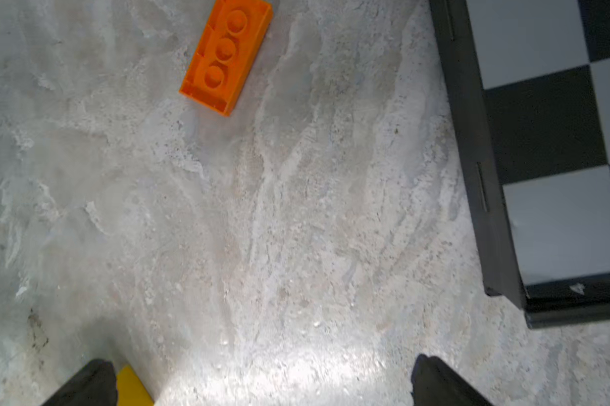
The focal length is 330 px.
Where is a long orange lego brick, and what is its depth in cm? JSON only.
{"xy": [240, 17], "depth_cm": 18.8}
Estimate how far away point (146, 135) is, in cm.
21.5
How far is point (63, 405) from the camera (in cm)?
7.7
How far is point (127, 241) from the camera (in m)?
0.22
